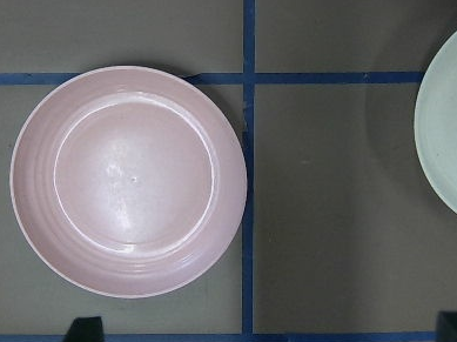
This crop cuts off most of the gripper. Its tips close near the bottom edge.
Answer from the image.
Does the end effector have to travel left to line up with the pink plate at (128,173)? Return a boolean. True
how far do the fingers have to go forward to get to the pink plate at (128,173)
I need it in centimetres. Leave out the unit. 32.9
